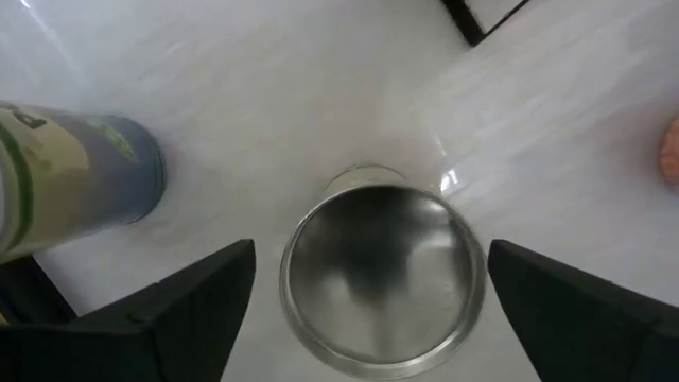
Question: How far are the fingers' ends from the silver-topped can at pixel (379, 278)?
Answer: About 0.008 m

